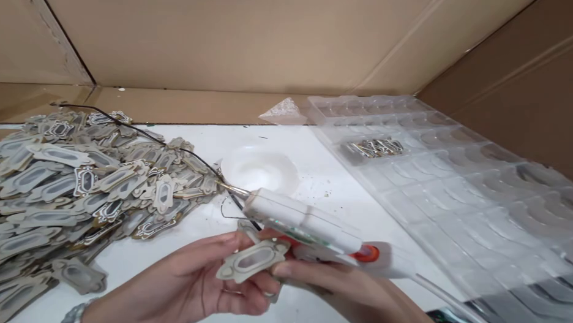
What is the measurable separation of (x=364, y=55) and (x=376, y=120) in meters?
0.221

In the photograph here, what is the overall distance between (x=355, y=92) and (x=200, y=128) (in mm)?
493

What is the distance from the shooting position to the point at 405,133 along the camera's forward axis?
21.79 inches

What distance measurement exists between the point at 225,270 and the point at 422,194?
353mm

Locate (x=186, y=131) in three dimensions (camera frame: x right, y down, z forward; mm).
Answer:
(-196, -79, 346)

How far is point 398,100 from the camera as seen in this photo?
622 mm

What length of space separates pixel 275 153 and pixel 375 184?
19.4 cm

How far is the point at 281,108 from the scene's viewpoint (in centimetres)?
45.8

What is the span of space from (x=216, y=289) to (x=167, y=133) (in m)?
0.317

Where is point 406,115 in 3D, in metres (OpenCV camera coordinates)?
(0.285, -0.154, 0.560)

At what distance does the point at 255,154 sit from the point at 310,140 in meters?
0.146

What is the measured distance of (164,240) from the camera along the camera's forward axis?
0.706ft

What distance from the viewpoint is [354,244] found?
0.439 ft

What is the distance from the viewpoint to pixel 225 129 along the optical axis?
38.2 cm

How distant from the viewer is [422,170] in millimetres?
441

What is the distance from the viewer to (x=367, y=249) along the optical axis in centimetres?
15.0

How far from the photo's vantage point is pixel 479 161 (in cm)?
50.5

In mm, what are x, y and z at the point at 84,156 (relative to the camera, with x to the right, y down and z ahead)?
(-231, -7, 172)
